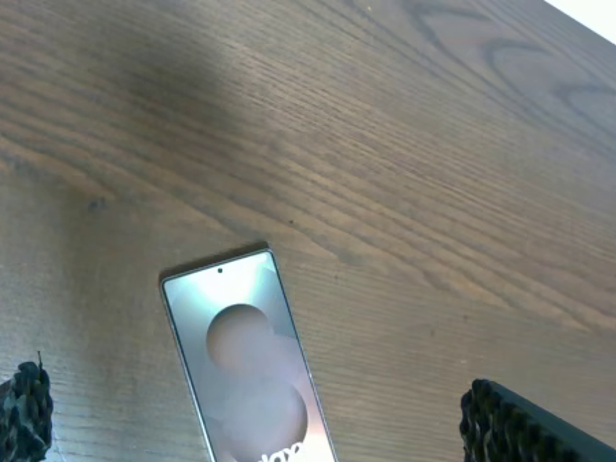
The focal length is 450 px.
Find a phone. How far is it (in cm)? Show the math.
Pixel: (246, 369)
Opposite edges: (193, 398), (306, 364)
Apparent size = sqrt((306 - 193)**2 + (398 - 364)**2) = 118 px
Real size ~ 7.7 cm
Depth = focal length * real size / apparent size = 450 * 7.7 / 118 = 29.4 cm
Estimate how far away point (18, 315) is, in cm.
24.6
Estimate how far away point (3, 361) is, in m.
0.240
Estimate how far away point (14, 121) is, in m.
0.260
